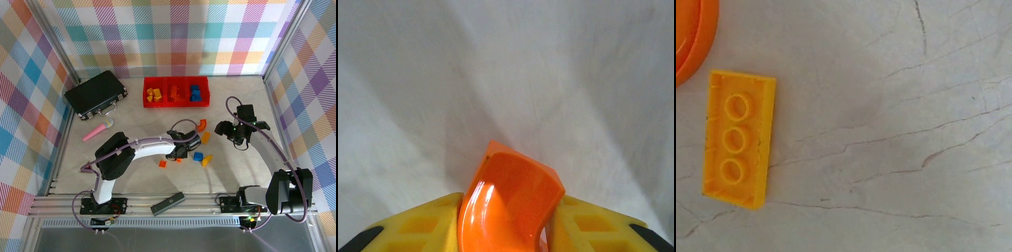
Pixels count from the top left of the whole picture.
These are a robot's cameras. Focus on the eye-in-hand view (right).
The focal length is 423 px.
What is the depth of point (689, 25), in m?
0.205
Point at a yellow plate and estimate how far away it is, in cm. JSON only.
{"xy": [739, 138], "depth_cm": 20.7}
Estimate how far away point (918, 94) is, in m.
0.176
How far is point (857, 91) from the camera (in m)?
0.186
